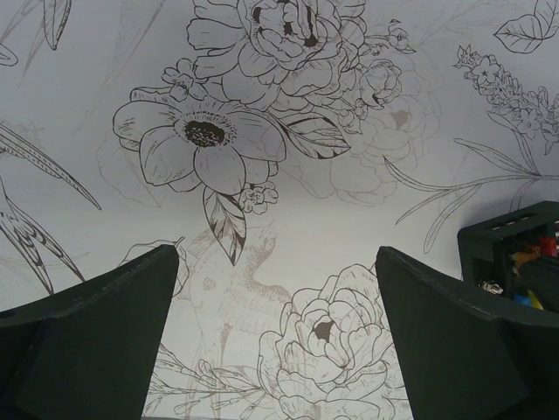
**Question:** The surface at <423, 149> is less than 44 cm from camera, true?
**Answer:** Yes

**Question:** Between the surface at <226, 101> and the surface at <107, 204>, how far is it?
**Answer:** 91 mm or so.

